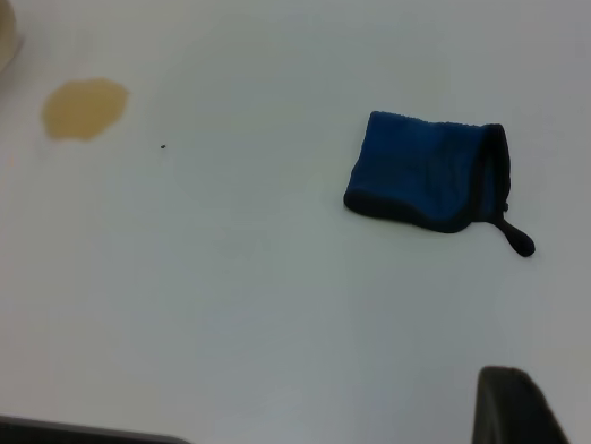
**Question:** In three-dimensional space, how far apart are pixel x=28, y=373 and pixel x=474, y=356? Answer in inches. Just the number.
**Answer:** 12.5

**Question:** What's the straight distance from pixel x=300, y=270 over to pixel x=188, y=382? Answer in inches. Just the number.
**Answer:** 4.7

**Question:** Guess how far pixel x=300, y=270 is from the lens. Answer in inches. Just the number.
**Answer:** 21.0

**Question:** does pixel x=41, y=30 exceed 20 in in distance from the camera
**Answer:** Yes.

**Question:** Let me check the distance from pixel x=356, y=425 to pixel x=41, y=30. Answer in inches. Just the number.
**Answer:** 19.0

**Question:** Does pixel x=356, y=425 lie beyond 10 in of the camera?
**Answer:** Yes.

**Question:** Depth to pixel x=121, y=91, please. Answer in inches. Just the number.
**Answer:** 25.0

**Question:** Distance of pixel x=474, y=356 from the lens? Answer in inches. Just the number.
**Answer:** 19.5

